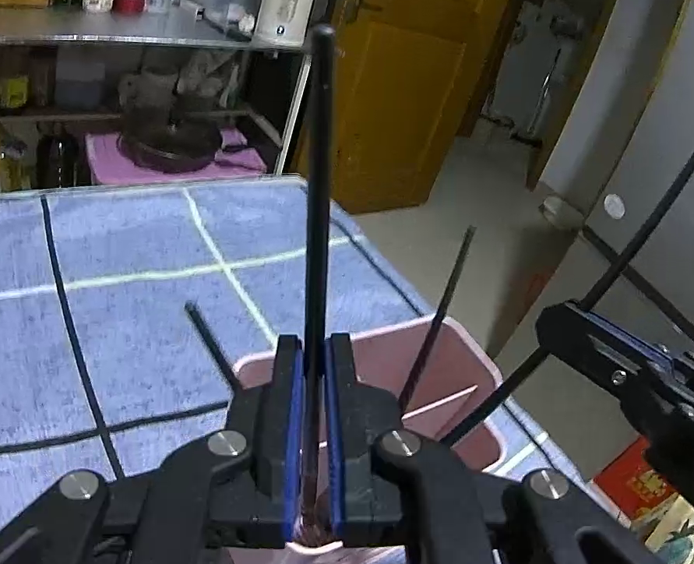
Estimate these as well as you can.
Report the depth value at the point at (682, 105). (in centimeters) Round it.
81
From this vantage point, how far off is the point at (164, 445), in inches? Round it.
12
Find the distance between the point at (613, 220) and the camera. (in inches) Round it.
40
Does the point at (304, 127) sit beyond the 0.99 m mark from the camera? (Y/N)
Y
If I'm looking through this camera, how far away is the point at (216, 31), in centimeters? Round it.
114
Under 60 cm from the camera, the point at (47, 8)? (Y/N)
N
